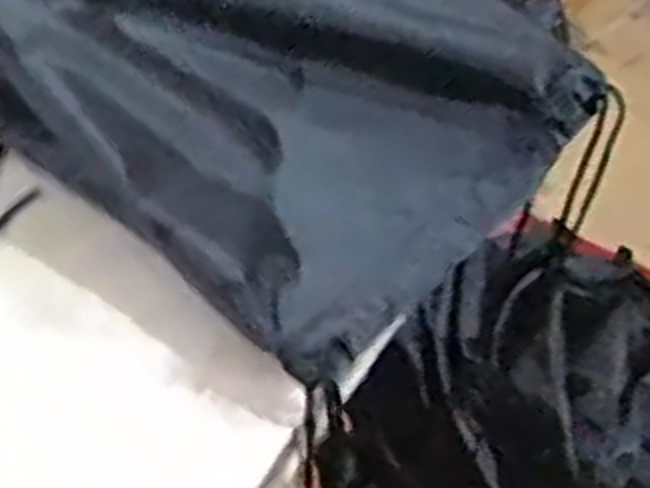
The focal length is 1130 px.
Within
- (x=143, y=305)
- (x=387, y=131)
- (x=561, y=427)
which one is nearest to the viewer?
(x=143, y=305)

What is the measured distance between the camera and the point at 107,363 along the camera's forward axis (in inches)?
21.33

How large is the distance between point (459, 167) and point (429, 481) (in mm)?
375

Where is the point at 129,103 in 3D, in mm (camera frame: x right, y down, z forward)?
(-101, -73, 580)

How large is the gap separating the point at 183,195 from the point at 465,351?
416mm

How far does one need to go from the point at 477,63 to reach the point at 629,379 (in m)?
0.447

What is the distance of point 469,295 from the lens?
93.2cm

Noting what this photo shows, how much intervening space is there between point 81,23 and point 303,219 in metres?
0.167

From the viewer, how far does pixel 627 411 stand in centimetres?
94.1

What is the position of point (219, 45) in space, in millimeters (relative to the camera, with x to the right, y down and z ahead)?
(-61, -114, 640)

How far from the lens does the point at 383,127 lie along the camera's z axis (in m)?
0.622

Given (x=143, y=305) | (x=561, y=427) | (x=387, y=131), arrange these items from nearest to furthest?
(x=143, y=305)
(x=387, y=131)
(x=561, y=427)

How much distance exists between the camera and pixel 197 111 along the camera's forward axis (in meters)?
0.603

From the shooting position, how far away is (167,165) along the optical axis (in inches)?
22.22

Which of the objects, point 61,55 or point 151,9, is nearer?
point 61,55

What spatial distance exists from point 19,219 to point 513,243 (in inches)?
19.45

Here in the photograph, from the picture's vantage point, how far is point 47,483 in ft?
1.647

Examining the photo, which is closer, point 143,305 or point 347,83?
point 143,305

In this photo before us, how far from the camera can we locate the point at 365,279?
563 mm

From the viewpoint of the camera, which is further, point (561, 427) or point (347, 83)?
point (561, 427)

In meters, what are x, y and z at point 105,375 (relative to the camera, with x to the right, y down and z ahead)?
(-0.104, 0.061, 0.538)

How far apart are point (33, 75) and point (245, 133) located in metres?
0.115

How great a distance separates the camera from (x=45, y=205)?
58.7cm
